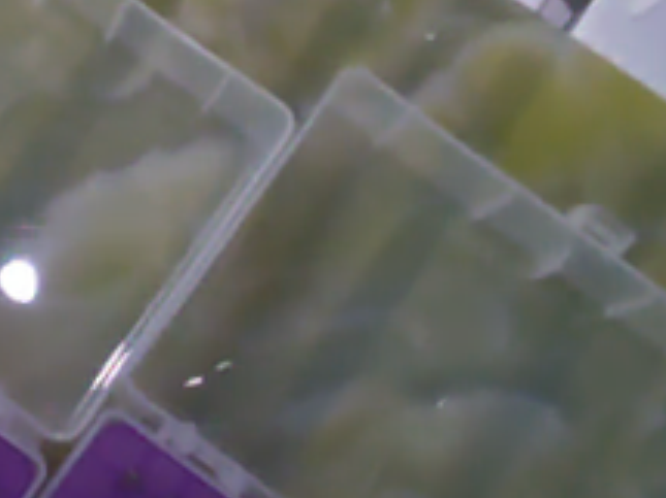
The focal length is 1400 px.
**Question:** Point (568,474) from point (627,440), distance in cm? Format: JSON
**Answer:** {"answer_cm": 1.5}

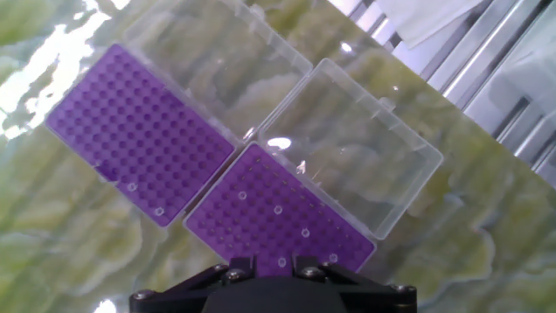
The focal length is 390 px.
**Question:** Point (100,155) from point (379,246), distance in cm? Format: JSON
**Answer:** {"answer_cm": 23.0}

